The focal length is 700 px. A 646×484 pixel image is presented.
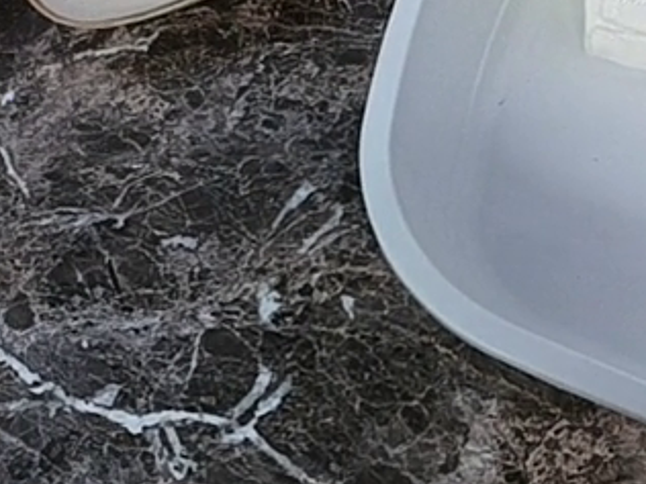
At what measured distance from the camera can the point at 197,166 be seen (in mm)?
289

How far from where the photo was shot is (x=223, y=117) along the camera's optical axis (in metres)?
0.295

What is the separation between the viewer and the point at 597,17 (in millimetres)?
249

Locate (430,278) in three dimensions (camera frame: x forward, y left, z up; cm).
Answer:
(17.1, -2.6, -0.9)

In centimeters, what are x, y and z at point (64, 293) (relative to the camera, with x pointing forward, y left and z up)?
(28.4, 11.0, -2.0)

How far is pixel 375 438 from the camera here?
23.8cm

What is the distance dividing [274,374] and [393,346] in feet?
0.147

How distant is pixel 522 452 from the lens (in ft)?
0.741

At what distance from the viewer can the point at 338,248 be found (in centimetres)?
26.4

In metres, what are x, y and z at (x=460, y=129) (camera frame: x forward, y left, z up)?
(0.250, -0.050, 0.041)

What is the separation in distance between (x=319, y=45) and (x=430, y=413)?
0.162 meters

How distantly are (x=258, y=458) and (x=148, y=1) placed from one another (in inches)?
8.24

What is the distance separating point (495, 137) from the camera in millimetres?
260

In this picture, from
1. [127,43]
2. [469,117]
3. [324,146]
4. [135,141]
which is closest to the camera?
[469,117]

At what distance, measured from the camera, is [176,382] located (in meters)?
0.260

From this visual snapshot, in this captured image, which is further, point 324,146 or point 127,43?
point 127,43

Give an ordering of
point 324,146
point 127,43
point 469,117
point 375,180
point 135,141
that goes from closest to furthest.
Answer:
point 375,180
point 469,117
point 324,146
point 135,141
point 127,43

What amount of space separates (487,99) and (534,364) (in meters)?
0.136

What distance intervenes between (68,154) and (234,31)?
93mm

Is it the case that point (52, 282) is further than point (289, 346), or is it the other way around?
point (52, 282)

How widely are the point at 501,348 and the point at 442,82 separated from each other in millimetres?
87

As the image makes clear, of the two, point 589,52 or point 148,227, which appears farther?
point 148,227

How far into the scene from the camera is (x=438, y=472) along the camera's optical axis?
0.230 meters
